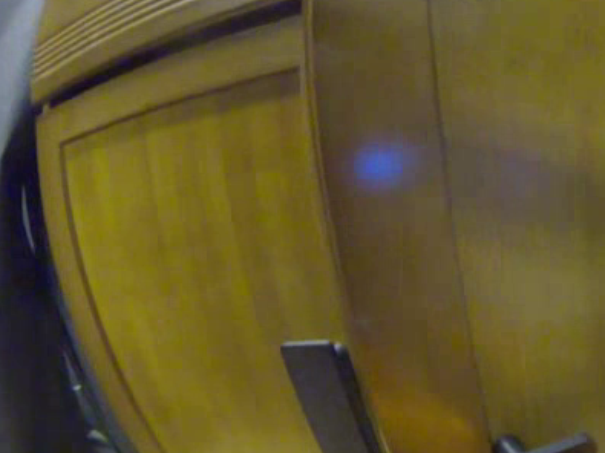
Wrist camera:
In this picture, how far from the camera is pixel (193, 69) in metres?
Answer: Its depth is about 0.267 m.
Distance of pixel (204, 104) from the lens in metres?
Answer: Looks like 0.268 m.
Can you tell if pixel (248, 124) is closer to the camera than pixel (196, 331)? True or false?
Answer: True
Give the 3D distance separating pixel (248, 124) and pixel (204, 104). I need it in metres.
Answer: It comes to 0.034 m.
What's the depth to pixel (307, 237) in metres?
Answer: I'd say 0.254 m.
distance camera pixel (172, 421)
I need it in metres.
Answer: Close to 0.342 m.
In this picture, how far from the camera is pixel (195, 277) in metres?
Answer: It's about 0.292 m away.
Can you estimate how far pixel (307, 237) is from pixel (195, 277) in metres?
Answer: approx 0.083 m
